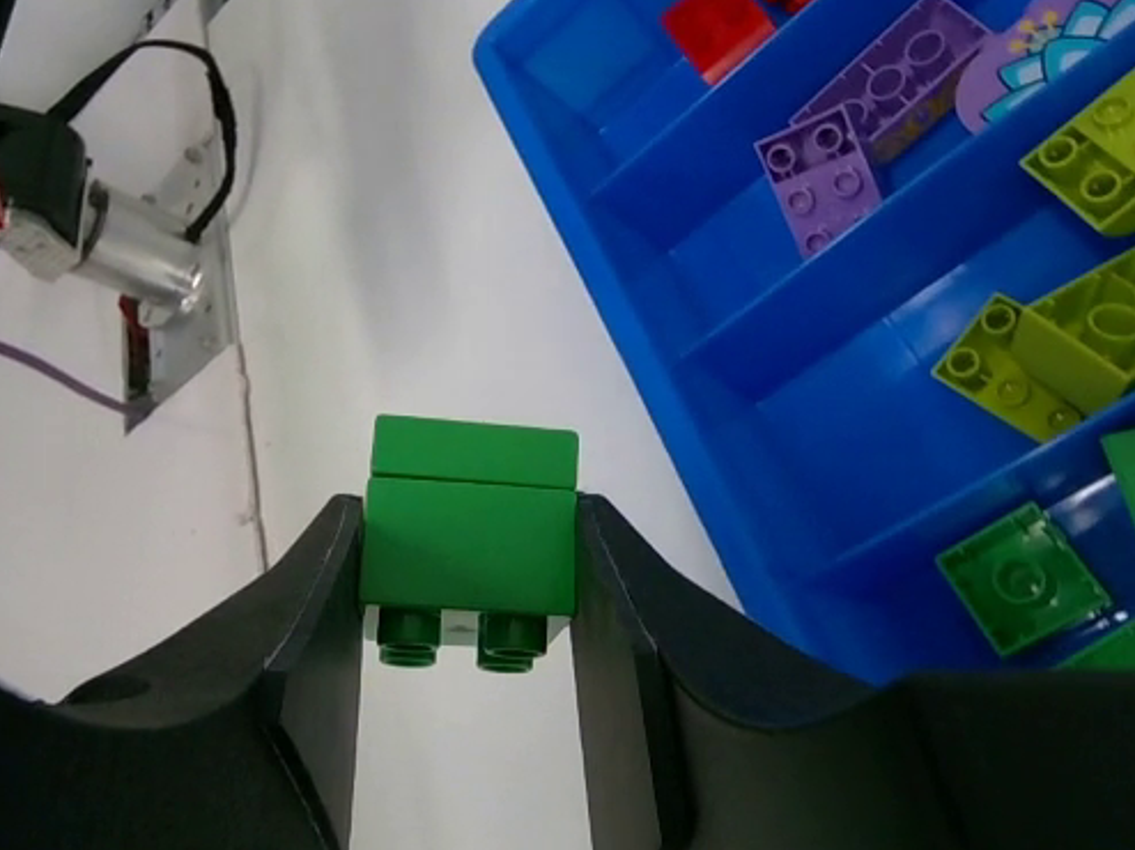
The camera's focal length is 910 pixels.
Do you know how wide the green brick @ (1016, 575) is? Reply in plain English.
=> It's about 3.1 cm across.
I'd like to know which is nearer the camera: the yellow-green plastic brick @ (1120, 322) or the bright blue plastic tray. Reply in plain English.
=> It's the yellow-green plastic brick.
